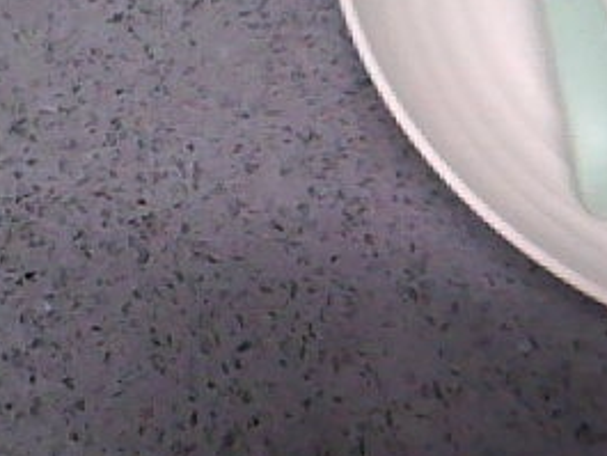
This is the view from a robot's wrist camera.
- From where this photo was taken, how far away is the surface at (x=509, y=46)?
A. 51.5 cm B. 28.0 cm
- B.
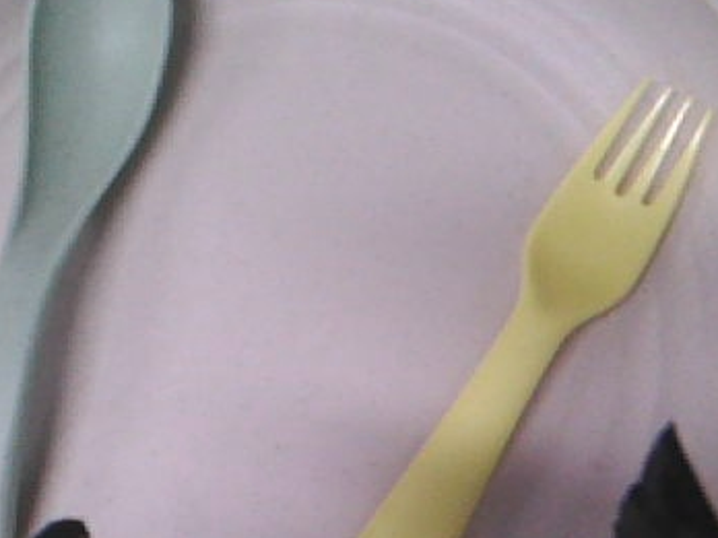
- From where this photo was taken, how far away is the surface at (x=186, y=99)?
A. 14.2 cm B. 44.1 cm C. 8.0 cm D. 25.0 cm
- D.
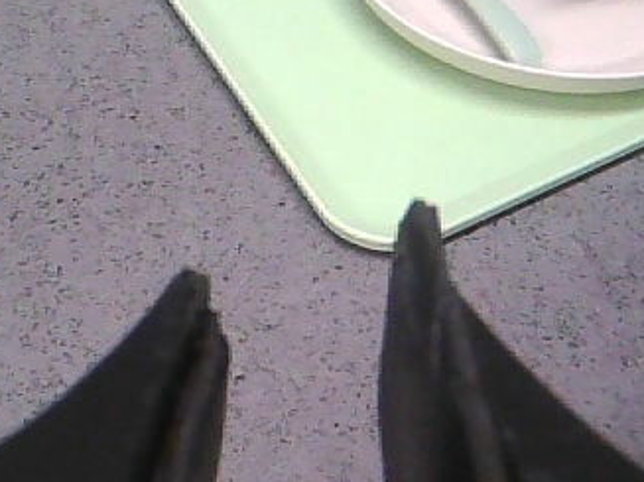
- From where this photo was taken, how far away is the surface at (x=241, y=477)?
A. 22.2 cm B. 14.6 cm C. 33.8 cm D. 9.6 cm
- C.
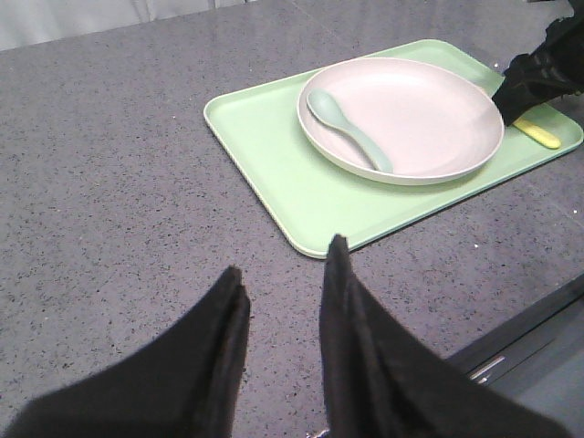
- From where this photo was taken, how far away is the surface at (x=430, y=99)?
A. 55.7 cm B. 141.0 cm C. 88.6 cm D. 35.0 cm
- A.
